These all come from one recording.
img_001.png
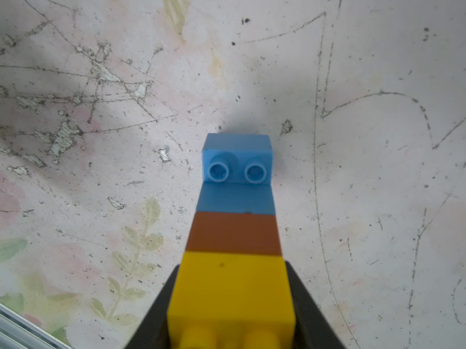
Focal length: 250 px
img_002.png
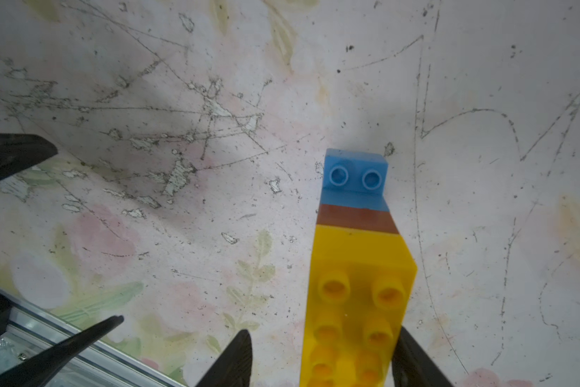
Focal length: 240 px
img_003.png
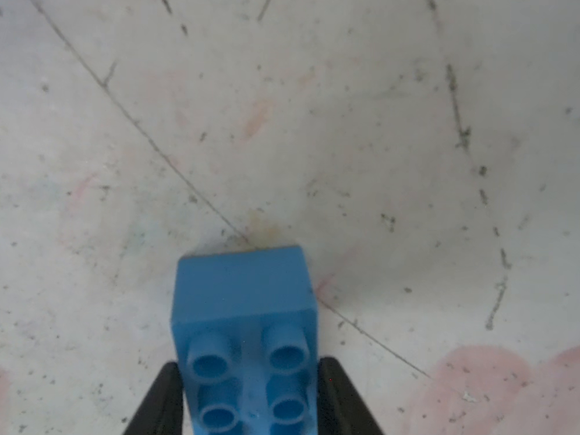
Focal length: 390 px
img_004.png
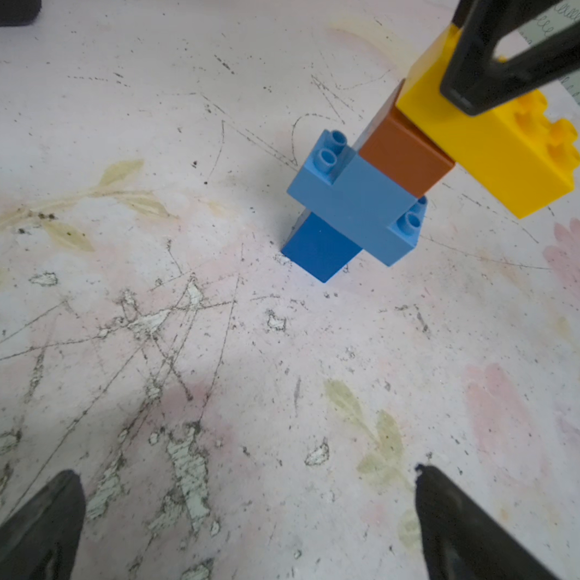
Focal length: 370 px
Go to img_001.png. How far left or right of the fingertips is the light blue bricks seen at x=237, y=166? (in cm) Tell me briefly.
Should be 0.3 cm to the right.
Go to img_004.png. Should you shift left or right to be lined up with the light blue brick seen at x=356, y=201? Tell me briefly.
Easy: right.
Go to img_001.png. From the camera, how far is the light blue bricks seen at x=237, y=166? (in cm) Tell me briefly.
Estimated at 11.1 cm.
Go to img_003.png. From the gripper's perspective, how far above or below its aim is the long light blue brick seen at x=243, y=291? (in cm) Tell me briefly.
2.4 cm up in the tool frame.
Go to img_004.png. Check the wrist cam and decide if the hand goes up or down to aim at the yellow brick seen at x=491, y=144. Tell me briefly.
Up, as the camera sees it.
